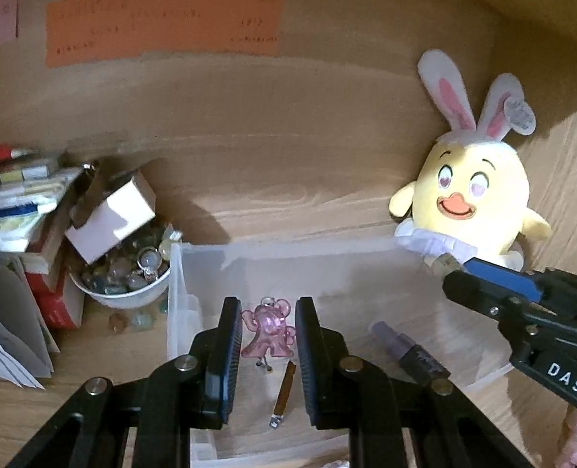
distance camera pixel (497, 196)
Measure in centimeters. About 26.5 centimeters from the camera.
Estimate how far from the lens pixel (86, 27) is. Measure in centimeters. Looks like 15.7 centimeters.
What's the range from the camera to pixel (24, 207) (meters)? 0.135 meters or so.
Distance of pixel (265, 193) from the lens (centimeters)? Around 32.6 centimeters.
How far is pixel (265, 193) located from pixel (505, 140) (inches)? roughly 13.2 inches
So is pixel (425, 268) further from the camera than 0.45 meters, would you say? no
